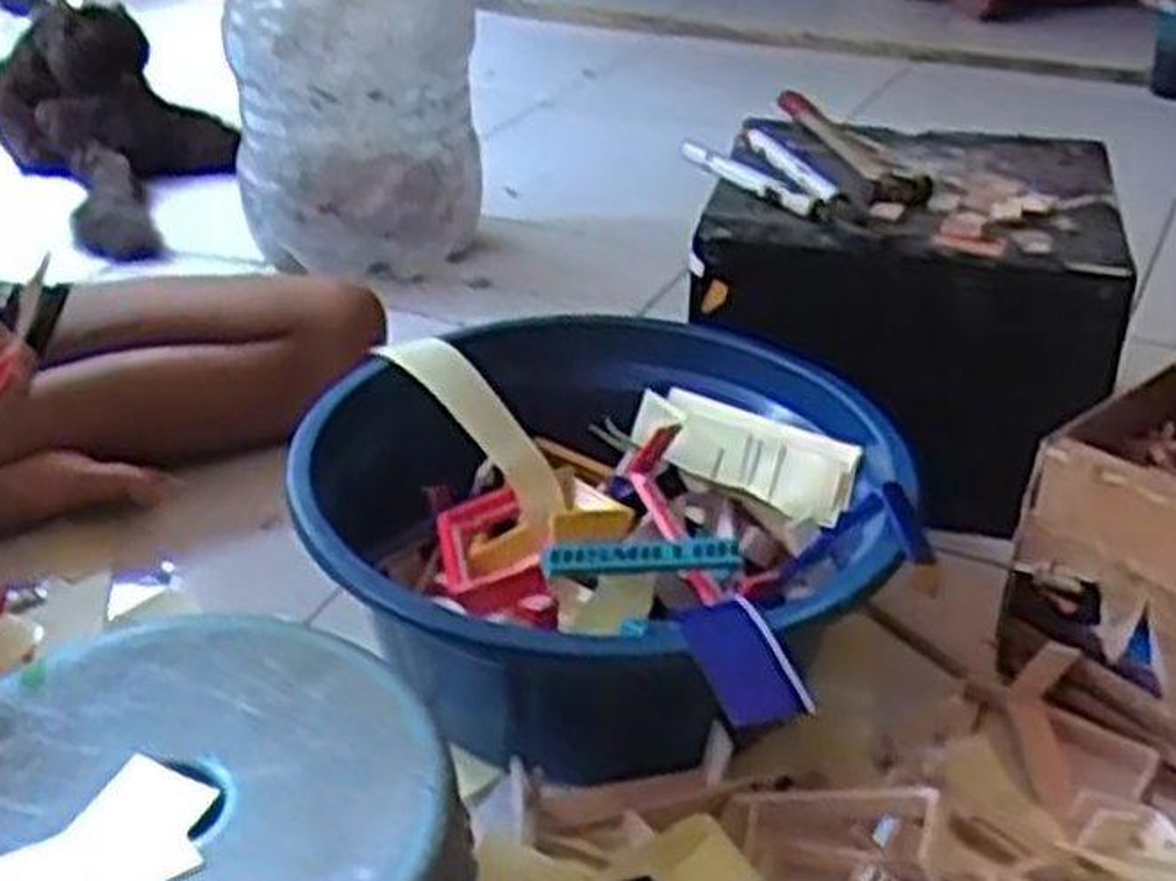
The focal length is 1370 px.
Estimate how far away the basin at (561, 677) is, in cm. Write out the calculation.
Endpoints: (286, 502), (921, 502)
Real span ≈ 38.5 cm
Span in pixels = 921 - 286 = 635 px
Depth = focal length × real span / span in pixels = 1370 × 38.5 / 635 = 83.1 cm
